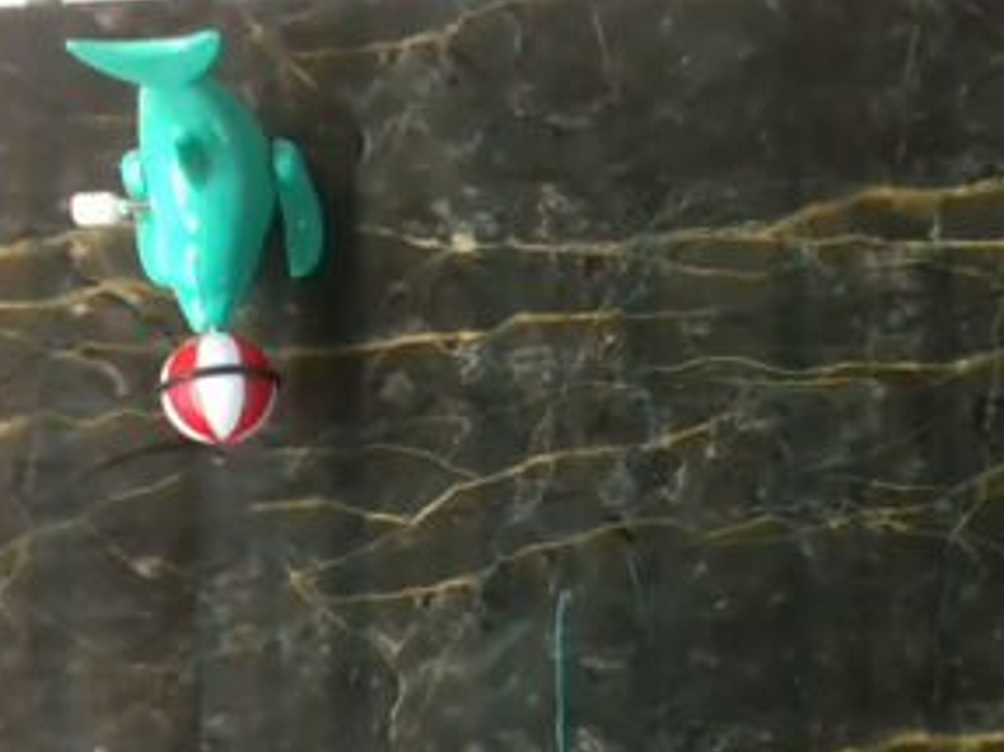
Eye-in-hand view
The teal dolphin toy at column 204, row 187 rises 4 centimetres from the table.
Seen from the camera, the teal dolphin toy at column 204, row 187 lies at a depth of 39 centimetres.
